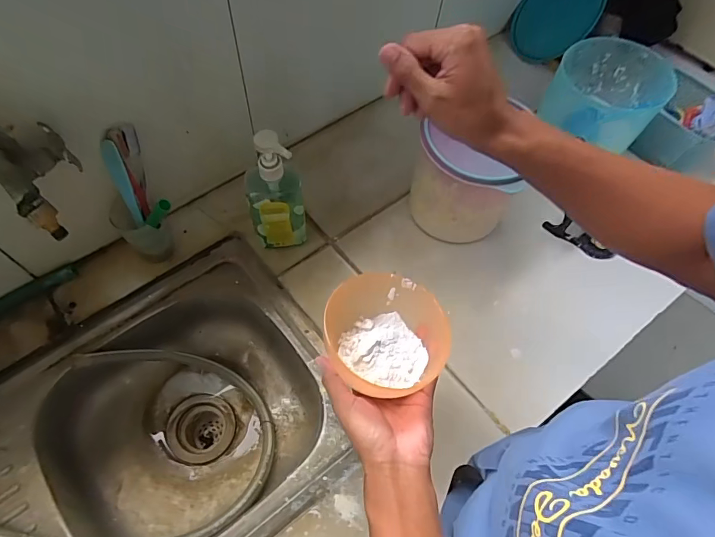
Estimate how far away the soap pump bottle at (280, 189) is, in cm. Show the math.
Edges: (264, 129), (283, 248)
Actual size ≈ 16.8 cm
Apparent size = √((283 - 264)² + (248 - 129)²) = 121 px
Focal length ≈ 420 px
Depth = focal length × actual size / apparent size = 420 × 16.8 / 121 = 58.3 cm
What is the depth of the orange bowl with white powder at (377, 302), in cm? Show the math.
Edges: (323, 335), (451, 335)
Actual size ≈ 12.7 cm
Apparent size = 451 - 323 = 128 px
Depth = focal length × actual size / apparent size = 420 × 12.7 / 128 = 41.7 cm
